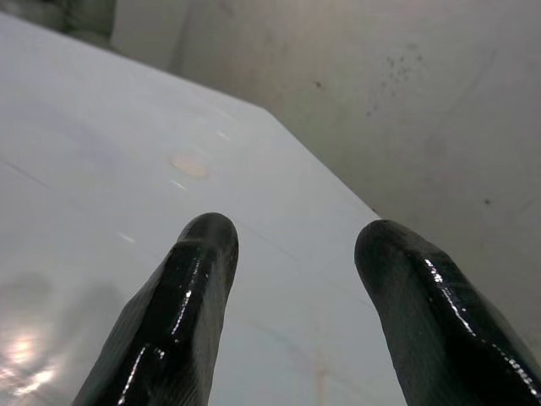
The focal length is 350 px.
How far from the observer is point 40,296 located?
17.1 cm

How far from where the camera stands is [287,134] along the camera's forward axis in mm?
760

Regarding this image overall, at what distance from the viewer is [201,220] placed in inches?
3.64

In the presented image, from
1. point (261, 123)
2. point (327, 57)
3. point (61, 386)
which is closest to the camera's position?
point (61, 386)

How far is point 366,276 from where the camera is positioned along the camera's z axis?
3.85 inches

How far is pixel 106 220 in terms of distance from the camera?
242mm

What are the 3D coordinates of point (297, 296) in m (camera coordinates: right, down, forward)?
(0.022, 0.078, 0.285)

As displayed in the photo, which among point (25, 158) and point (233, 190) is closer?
point (25, 158)

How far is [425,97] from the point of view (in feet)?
2.669

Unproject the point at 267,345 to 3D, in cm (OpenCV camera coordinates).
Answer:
(-0.3, 9.4, 22.3)

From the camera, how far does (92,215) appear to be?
0.239 metres

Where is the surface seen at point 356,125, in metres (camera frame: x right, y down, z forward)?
(0.221, -0.205, 0.884)

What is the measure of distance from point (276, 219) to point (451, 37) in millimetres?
728

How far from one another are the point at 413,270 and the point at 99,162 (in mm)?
295

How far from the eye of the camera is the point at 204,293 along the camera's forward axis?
65mm

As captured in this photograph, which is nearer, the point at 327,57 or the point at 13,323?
the point at 13,323

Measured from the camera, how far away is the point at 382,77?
2.794 ft

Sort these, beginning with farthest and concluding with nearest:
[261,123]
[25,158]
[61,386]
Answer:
[261,123], [25,158], [61,386]

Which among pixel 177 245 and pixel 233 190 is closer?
pixel 177 245

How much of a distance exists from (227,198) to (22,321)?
228 millimetres

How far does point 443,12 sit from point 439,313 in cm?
96.6

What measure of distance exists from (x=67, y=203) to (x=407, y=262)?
237mm

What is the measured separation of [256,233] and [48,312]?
196mm
